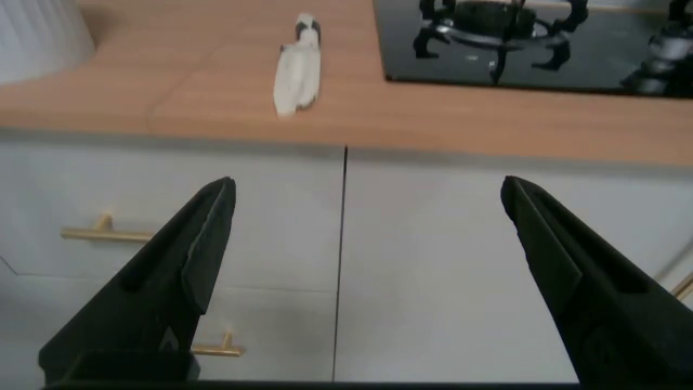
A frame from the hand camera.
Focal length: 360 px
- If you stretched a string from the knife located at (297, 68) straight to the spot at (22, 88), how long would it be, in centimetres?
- Approximately 24.0 centimetres.
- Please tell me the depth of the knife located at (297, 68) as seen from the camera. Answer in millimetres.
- Approximately 302 millimetres.
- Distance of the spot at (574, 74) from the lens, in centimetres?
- Approximately 37.0 centimetres.
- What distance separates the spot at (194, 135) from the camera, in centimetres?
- Approximately 29.2 centimetres.
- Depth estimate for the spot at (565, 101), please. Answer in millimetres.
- Approximately 329 millimetres.
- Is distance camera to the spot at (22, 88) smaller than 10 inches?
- No.
